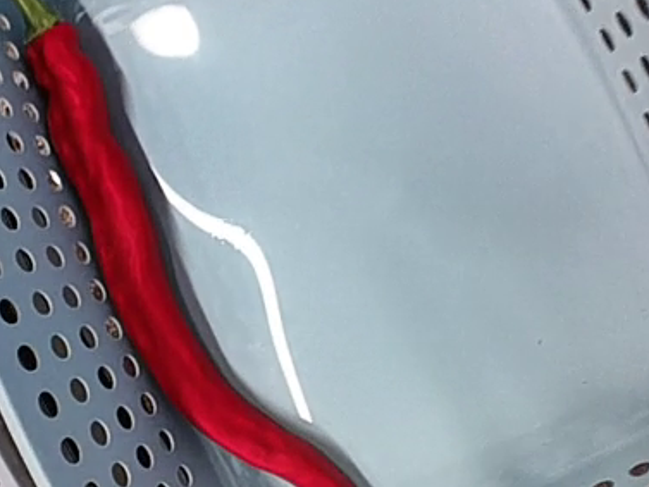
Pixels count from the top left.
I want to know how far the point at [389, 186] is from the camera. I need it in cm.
~20.1 centimetres
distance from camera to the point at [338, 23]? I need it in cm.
~20.1 centimetres
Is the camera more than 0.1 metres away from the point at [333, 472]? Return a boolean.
True
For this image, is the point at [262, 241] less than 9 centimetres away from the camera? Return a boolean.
False
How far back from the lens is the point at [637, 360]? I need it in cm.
~18.8 centimetres
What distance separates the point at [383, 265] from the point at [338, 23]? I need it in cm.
~8.8 centimetres
